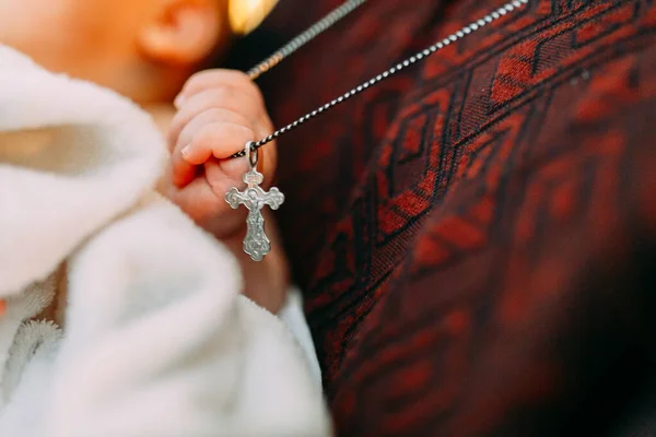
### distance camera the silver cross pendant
approximately 29.9cm

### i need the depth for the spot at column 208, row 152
approximately 30.0cm

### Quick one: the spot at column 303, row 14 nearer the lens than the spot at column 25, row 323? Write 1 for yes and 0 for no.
0

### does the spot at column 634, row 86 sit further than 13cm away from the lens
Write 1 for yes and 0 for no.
1

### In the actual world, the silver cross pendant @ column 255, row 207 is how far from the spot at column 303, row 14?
approximately 10.9cm

